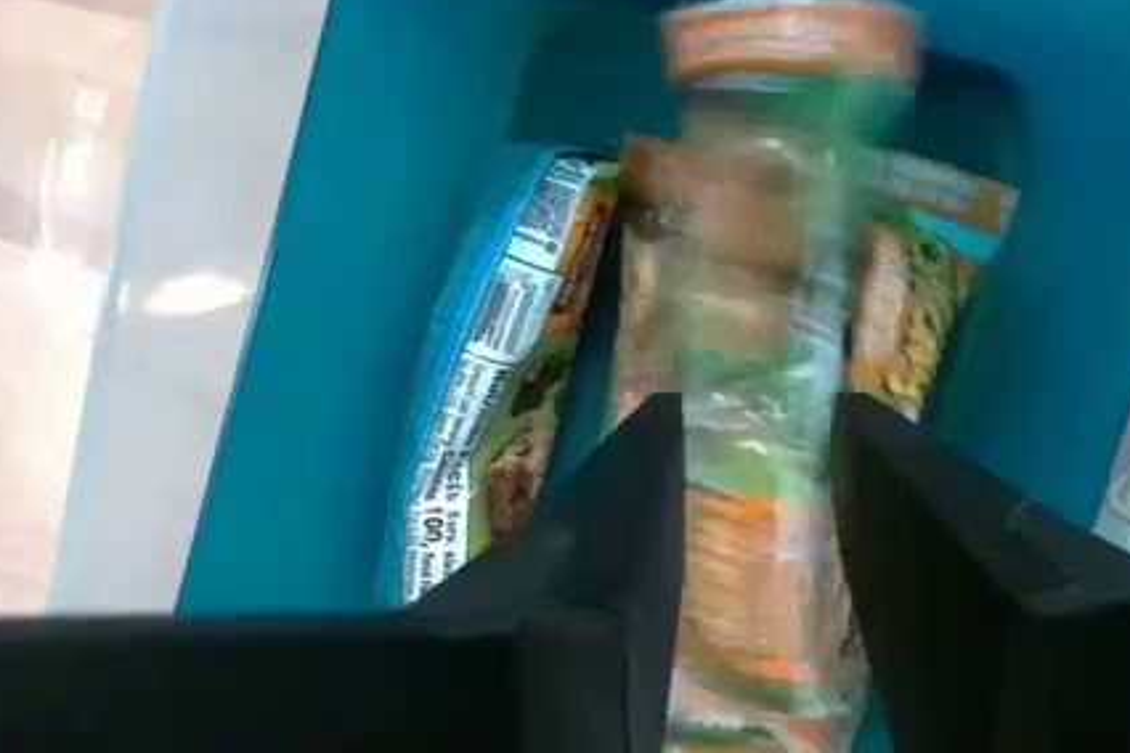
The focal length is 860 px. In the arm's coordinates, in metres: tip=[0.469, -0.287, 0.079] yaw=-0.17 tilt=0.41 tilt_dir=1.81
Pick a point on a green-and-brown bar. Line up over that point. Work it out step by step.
Green-and-brown bar: at (759, 303)
Spot straight below the gripper: (773, 390)
Offset right in the picture: about -0.001 m
Offset up in the picture: about 0.014 m
Picture right, in the arm's axes = (cos(yaw), sin(yaw)) = (cos(-0.17), sin(-0.17)) = (0.986, -0.169)
Picture up, in the arm's axes = (-sin(yaw), cos(yaw)) = (0.169, 0.986)
Move = offset right * picture right + offset up * picture up = -0.001 * (0.986, -0.169) + 0.014 * (0.169, 0.986) = (0.001, 0.014) m
Goal = tip + move = (0.469, -0.287) + (0.001, 0.014) = (0.470, -0.273) m
Length of the move = sqrt(0.001^2 + 0.014^2) = 0.014 m
Lined up to begin with (within 0.02 m)? 0.014 < 0.02, so yes
